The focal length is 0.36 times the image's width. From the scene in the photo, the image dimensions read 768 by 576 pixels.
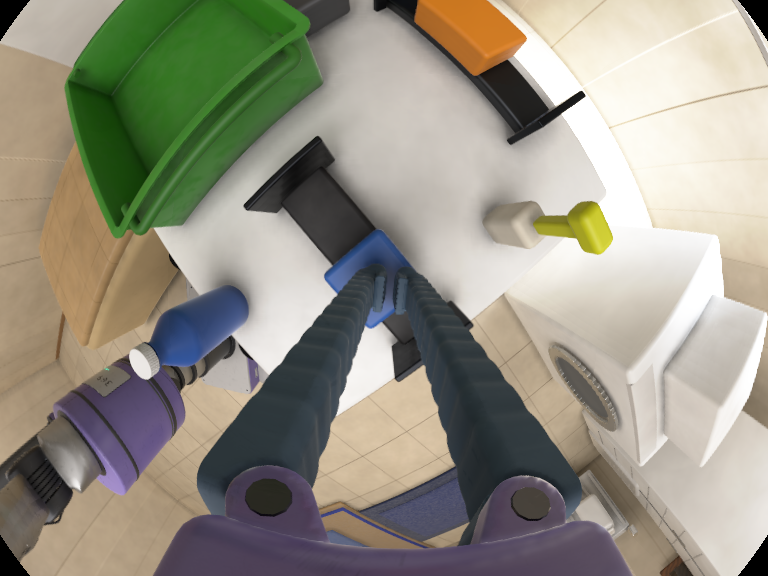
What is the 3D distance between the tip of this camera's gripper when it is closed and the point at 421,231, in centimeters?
13.0

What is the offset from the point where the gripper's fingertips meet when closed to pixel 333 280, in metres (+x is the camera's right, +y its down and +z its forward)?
(-0.065, -0.008, 0.011)

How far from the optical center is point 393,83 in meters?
0.339

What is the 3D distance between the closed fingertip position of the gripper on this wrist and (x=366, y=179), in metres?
0.174

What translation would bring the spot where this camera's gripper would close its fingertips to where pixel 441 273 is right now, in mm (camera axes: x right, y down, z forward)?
(80, -21, 103)

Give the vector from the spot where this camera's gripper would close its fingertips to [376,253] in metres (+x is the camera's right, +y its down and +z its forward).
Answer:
(-0.015, -0.039, 0.005)

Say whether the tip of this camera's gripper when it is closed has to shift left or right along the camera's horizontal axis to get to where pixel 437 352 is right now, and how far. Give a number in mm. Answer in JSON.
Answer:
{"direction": "right", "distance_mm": 21}

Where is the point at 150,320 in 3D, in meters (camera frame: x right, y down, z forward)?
(-1.489, 0.207, 1.303)

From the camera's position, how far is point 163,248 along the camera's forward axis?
35.47 inches

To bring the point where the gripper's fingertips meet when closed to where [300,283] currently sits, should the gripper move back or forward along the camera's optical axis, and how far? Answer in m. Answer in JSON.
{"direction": "forward", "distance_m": 0.102}

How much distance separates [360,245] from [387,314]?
8.7 centimetres

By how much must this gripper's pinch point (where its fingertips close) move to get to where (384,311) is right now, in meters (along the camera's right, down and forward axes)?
(-0.006, 0.028, 0.020)

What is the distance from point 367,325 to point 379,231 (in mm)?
112

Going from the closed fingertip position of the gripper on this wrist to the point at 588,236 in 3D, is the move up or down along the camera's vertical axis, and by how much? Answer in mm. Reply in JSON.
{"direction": "up", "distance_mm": 42}

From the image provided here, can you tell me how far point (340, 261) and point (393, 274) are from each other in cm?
6.3

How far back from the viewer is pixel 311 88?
32.4 cm

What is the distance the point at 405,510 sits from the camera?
1632 mm

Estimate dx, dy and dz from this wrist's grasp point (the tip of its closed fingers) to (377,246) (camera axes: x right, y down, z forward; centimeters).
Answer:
(-1.4, -4.6, 0.3)

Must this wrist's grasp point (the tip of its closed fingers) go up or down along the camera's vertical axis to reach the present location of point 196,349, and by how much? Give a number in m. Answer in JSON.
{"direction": "down", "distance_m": 0.072}

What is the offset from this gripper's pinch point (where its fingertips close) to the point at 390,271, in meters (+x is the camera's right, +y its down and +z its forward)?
(0.001, -0.019, 0.010)
